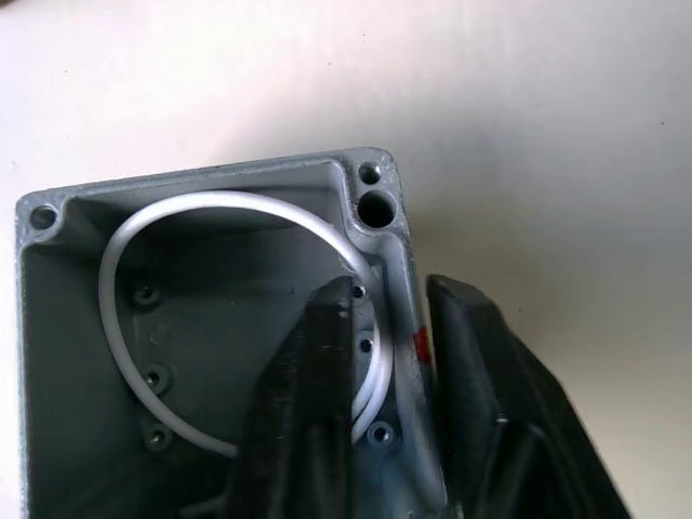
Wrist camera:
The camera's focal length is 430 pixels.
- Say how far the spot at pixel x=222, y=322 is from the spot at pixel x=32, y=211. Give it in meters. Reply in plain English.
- The spot at pixel x=222, y=322 and the spot at pixel x=32, y=211 are 0.047 m apart.
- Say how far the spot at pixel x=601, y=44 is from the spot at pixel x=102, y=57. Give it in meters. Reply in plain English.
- The spot at pixel x=601, y=44 and the spot at pixel x=102, y=57 are 0.151 m apart.
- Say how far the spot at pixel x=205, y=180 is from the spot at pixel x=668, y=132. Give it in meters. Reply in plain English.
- The spot at pixel x=205, y=180 and the spot at pixel x=668, y=132 are 0.133 m apart.
